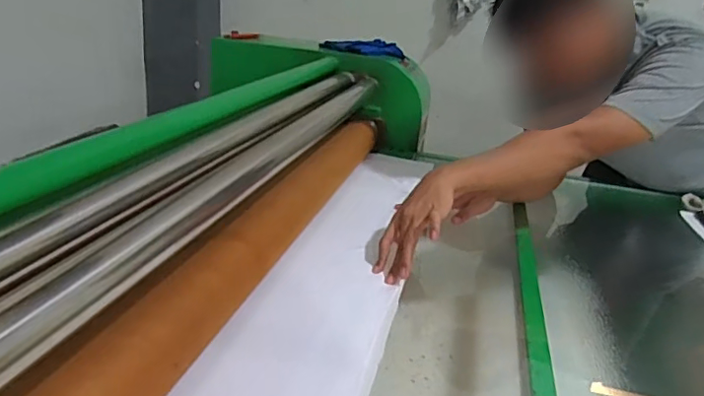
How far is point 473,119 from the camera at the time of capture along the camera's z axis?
1.95m

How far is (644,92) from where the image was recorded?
3.169 feet

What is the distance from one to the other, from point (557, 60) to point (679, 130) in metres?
0.32

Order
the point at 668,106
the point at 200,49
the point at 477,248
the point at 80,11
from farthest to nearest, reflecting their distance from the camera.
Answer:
1. the point at 200,49
2. the point at 80,11
3. the point at 477,248
4. the point at 668,106

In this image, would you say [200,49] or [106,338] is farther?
[200,49]

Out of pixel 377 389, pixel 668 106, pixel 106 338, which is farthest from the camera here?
pixel 668 106

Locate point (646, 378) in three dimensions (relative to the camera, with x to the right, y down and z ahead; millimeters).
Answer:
(770, 473, 1453)

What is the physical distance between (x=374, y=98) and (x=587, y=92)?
1.713 feet

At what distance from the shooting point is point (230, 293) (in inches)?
25.97

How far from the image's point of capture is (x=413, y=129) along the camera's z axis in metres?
1.47

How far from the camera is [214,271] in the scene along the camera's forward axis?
0.64m

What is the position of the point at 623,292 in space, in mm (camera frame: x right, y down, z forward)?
(736, 255, 1504)

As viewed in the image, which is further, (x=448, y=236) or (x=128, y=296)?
(x=448, y=236)

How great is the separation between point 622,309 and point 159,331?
4.416 feet

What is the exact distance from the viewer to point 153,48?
2.08 m

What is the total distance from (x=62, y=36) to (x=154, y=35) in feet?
1.72

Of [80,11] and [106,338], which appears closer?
[106,338]

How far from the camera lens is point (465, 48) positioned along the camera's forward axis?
1.91m

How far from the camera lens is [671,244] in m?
1.36

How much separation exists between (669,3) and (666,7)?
15mm

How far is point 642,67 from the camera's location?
1006 mm

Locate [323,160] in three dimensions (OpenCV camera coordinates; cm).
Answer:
(-5.4, -7.3, 107.4)

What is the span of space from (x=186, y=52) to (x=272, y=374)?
173.0cm
